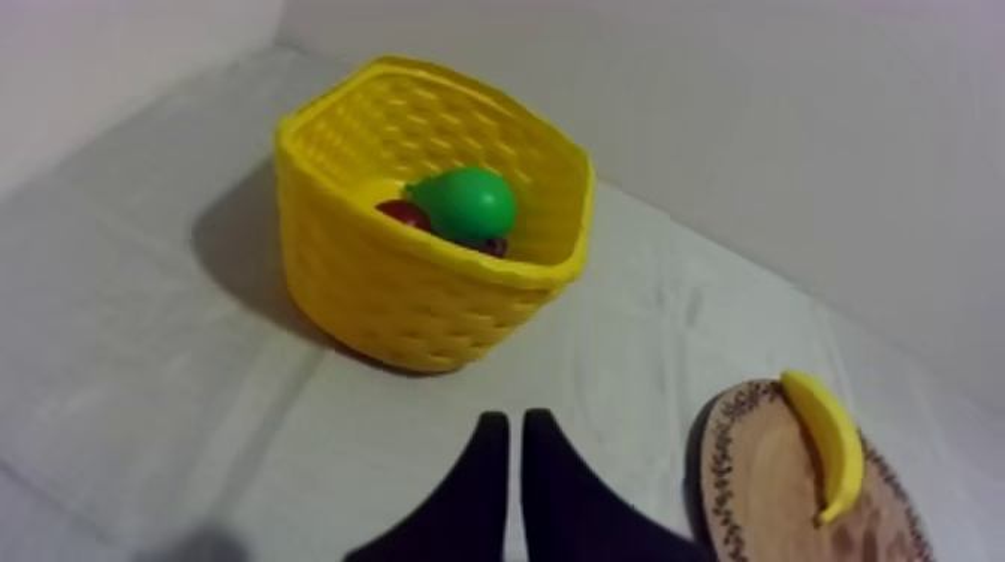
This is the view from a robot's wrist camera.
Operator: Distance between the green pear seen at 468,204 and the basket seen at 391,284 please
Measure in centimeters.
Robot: 13.5
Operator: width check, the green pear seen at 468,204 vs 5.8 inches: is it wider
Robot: No.
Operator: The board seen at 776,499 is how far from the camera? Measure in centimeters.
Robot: 37.1
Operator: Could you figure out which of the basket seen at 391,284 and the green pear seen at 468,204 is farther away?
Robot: green pear
